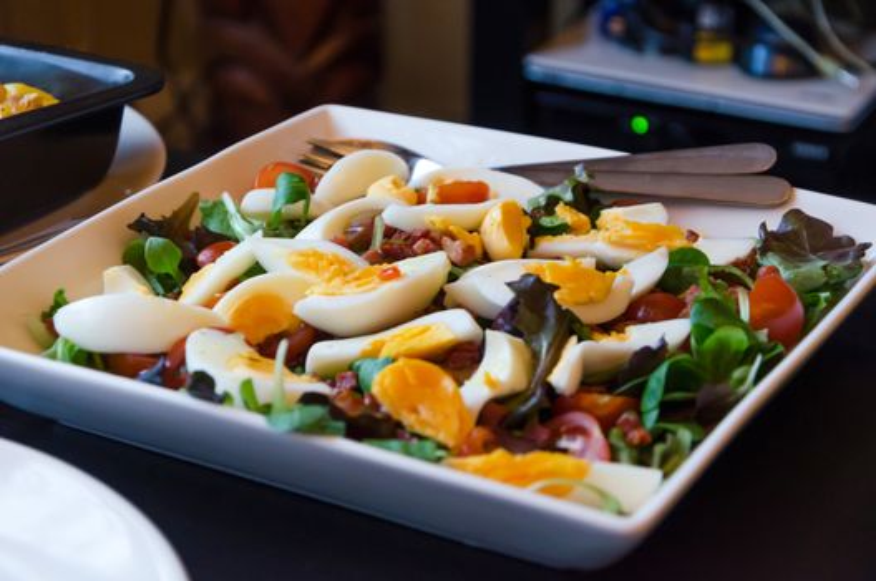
Looking at this picture, how long is the silver fork at (x=622, y=171)? (Unit: cm) Tell me briefly. 18.5 cm end to end.
ok so the cherry tomato slice at (x=777, y=307) or the sliced boiled egg at (x=397, y=342), which is the big one
Answer in a sentence. I think the sliced boiled egg.
Determine the length of the egg white at (x=355, y=346). (Unit: cm) Answer in a sentence. It's 5.5 cm long.
Compare the sliced boiled egg at (x=397, y=342) with the silver fork at (x=622, y=171): which one is closer to the camera? Tell me briefly. Should be the sliced boiled egg.
